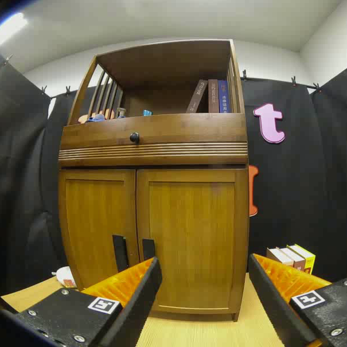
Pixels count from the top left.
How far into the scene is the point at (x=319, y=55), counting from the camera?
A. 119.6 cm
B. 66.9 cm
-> A.
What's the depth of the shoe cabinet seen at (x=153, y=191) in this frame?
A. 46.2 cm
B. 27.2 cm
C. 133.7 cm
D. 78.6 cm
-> A.
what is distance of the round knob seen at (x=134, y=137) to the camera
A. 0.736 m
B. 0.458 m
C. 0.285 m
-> B.
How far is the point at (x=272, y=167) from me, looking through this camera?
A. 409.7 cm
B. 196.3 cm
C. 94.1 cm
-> C.
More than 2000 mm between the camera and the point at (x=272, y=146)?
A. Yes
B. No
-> B.
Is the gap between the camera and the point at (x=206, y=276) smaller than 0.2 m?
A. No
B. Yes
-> A.
